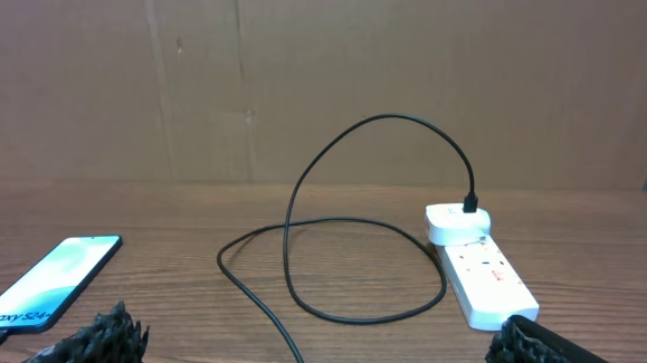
In the left-right direction, the phone is displaced from the claw by 29.4 cm to the left.
The phone lies at roughly 35.8 cm from the camera.
